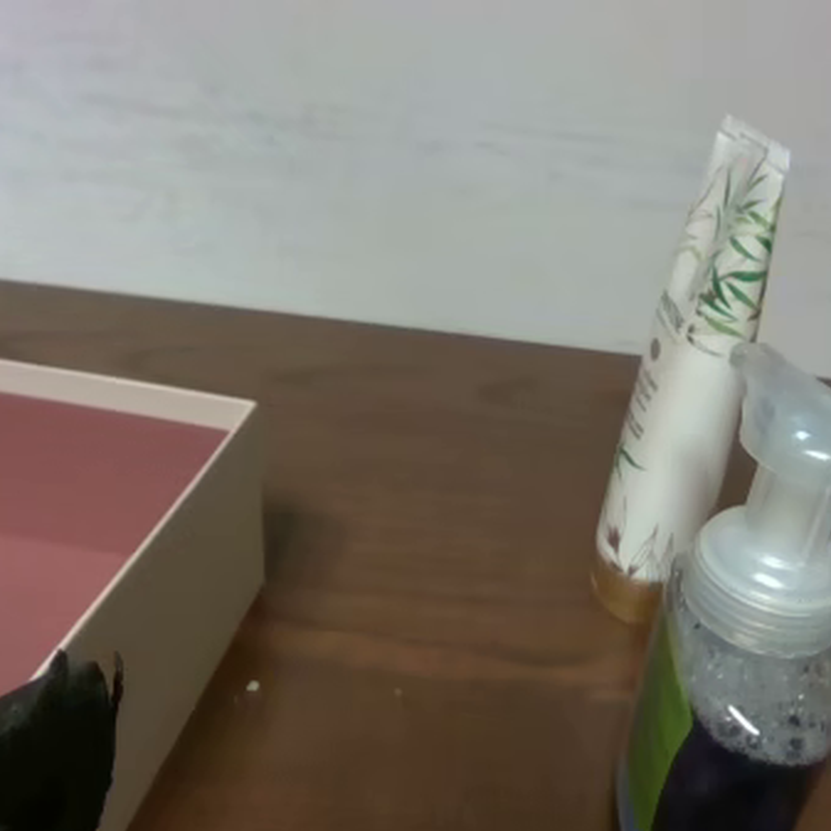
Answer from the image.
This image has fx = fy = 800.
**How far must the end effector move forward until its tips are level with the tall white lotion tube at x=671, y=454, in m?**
0.212 metres

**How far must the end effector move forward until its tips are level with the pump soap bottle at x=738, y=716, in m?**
0.075 metres

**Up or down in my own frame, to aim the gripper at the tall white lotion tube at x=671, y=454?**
down

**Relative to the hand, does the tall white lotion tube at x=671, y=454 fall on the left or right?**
right

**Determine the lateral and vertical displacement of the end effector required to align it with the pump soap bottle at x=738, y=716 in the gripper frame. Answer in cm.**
right 5.6 centimetres and down 6.8 centimetres

